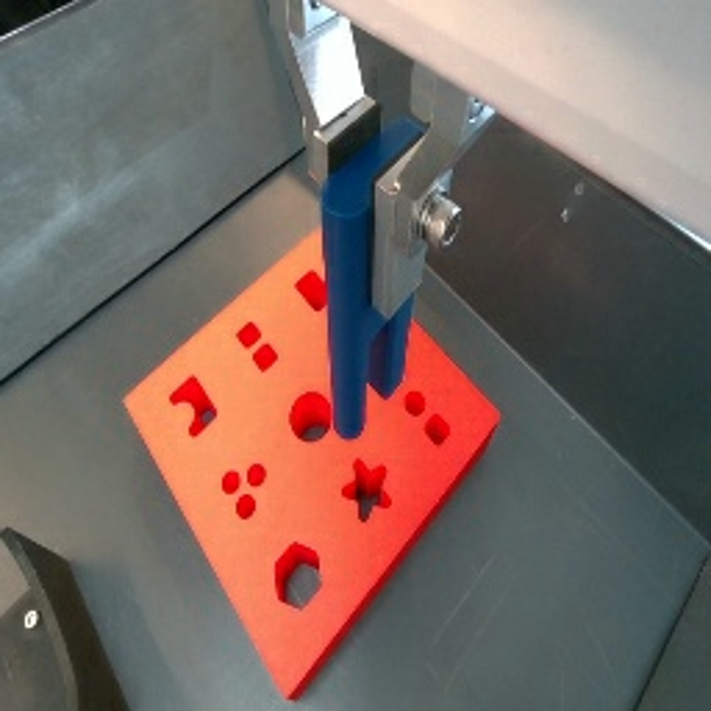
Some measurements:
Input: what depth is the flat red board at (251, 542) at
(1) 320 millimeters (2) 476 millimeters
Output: 1
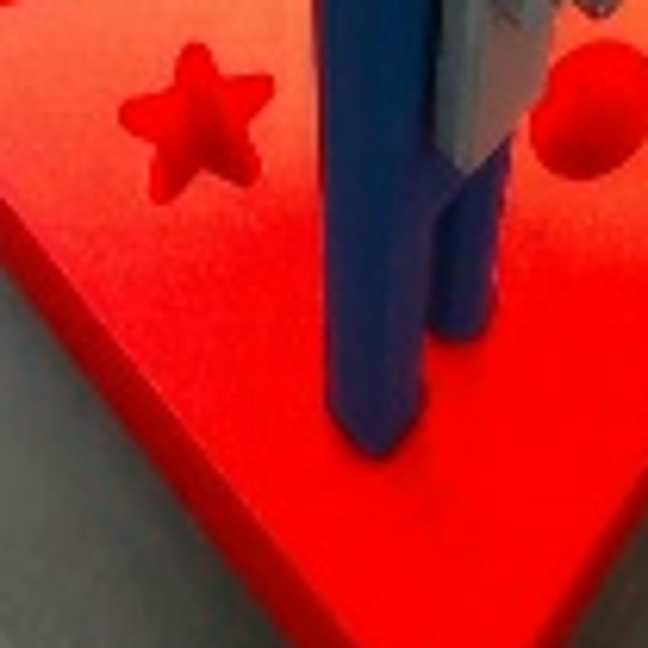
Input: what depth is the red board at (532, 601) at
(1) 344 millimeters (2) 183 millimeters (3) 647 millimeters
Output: 2
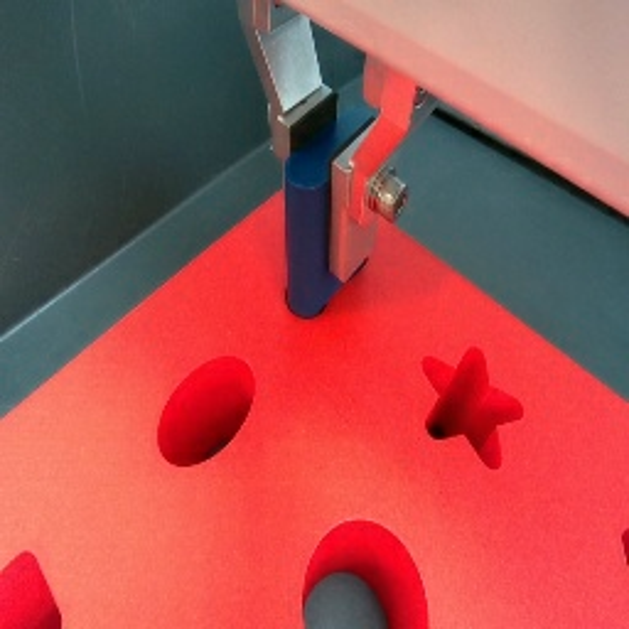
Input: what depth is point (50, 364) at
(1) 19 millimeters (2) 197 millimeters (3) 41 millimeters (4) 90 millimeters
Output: 2
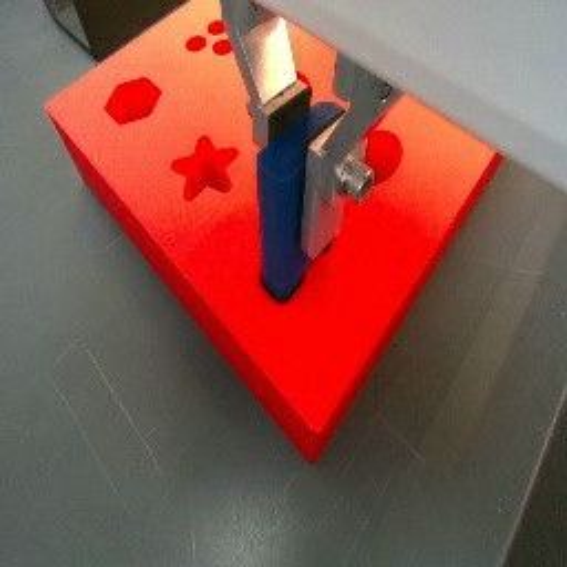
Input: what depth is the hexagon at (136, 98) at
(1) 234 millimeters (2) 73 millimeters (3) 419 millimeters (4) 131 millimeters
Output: 1
